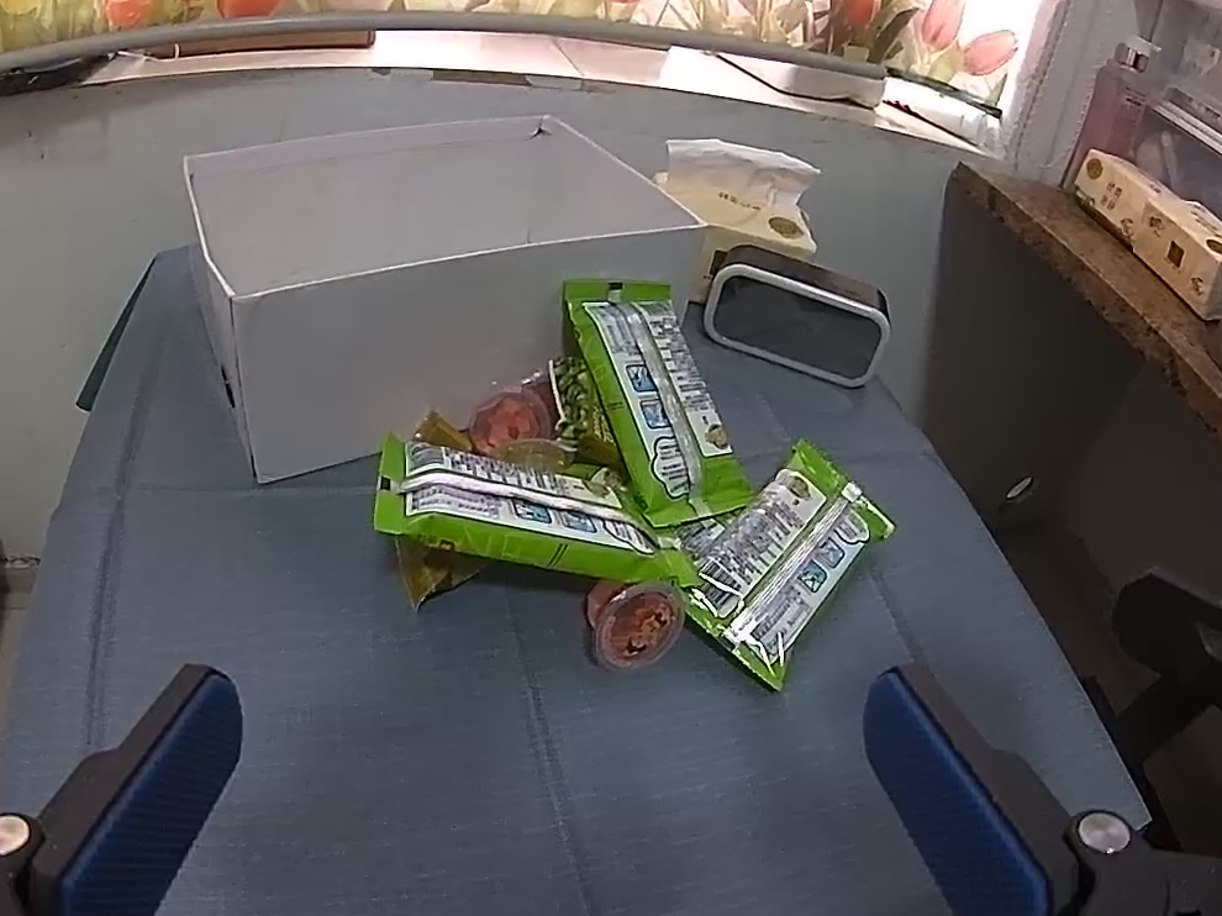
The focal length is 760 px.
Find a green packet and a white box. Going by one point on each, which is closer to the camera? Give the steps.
Green packet: at (678, 462), depth: about 40.3 cm
White box: at (383, 278), depth: about 35.6 cm
Comparison: 35.6 < 40.3
Closer to the camera: white box
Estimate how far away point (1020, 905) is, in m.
0.060
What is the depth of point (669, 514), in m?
0.393
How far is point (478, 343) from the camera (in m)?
0.416
